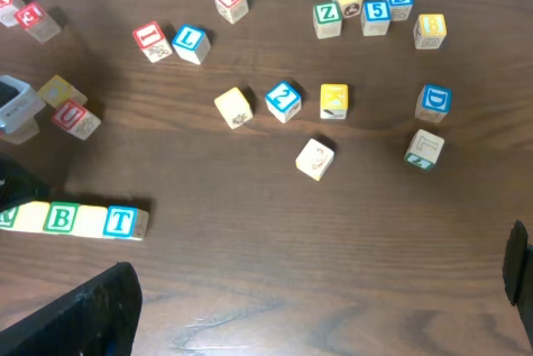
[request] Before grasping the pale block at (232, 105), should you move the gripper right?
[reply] nope
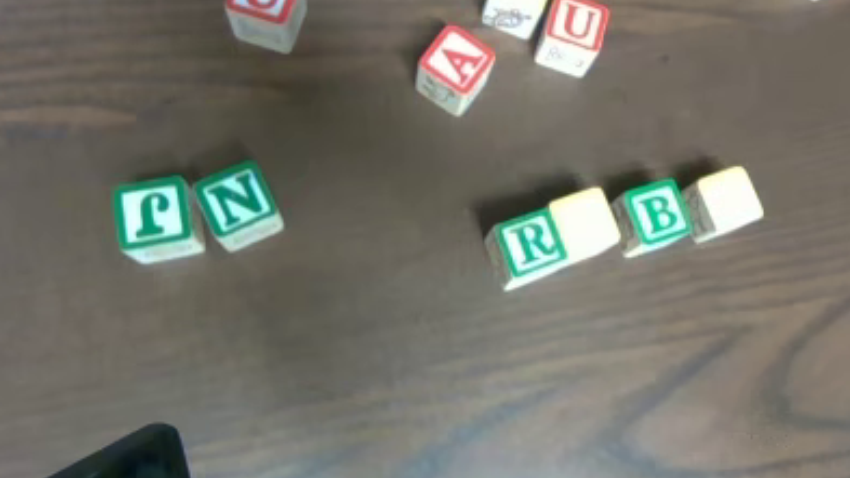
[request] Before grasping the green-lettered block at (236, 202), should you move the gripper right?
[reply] nope
